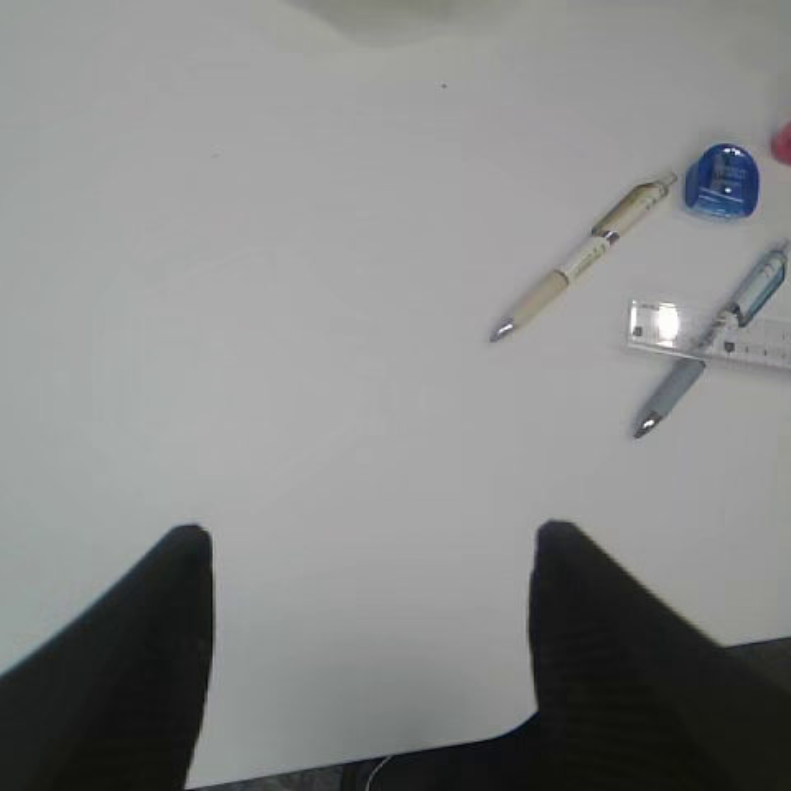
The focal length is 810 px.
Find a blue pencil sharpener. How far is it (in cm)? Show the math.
Location: (724, 178)
Endpoints: (721, 144), (721, 218)
Apparent span = 218 - 144 = 74 px
Real span ≈ 4.2 cm
Distance = focal length × real span / apparent span = 810 × 4.2 / 74 = 46.0 cm
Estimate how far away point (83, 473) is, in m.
0.417
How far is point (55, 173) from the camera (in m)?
0.457
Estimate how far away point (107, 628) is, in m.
0.088
